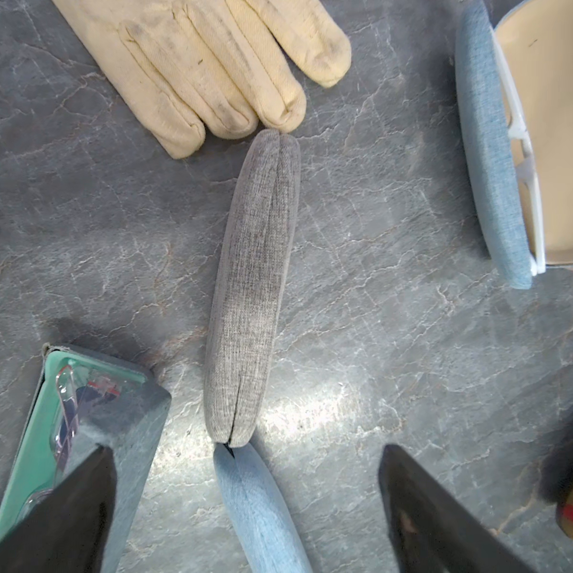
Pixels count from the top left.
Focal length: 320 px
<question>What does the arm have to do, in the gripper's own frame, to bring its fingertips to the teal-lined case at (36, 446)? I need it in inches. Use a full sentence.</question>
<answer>Using the gripper's own axes, the move from the fingertips to the teal-lined case at (36, 446) is 4.9 inches to the left, 3.3 inches down and 2.8 inches forward.</answer>
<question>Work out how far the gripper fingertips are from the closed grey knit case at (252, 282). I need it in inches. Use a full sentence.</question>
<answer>The separation between the fingertips and the closed grey knit case at (252, 282) measures 3.1 inches.</answer>
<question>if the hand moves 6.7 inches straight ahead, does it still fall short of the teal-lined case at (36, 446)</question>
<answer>No</answer>
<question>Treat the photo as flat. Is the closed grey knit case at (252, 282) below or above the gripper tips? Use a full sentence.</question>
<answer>In the photo, the closed grey knit case at (252, 282) is above the gripper tips.</answer>
